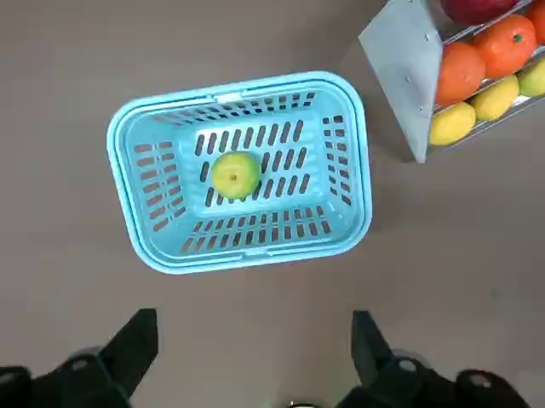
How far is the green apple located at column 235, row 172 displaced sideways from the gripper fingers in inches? 2.3 inches to the left
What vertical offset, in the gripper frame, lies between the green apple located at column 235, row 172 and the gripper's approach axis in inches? 2.4 inches up
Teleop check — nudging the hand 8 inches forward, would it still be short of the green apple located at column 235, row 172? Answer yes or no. yes
